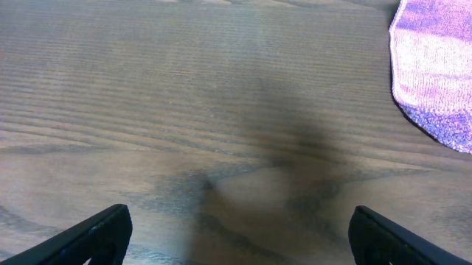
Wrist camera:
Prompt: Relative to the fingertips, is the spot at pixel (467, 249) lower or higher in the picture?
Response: lower

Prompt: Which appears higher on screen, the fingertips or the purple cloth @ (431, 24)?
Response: the purple cloth @ (431, 24)

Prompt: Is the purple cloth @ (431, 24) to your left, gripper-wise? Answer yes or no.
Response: no

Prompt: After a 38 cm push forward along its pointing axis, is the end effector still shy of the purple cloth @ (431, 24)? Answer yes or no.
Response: no

